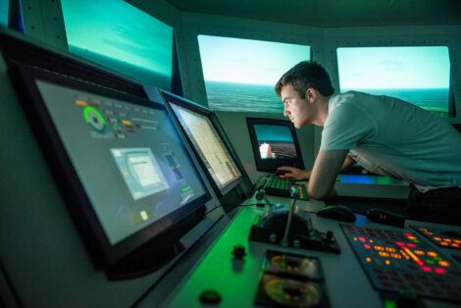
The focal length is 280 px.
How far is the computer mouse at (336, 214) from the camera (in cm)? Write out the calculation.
Edge pixels: (316, 212), (356, 219)
Real size ~ 13.7 cm
Apparent size = sqrt((356 - 316)**2 + (219 - 212)**2) = 41 px
Distance from the camera = focal length * real size / apparent size = 280 * 13.7 / 41 = 93.6 cm
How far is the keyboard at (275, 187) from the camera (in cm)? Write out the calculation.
Edge pixels: (258, 183), (291, 188)
Real size ~ 16.6 cm
Apparent size = sqrt((291 - 258)**2 + (188 - 183)**2) = 33 px
Distance from the camera = focal length * real size / apparent size = 280 * 16.6 / 33 = 140.8 cm
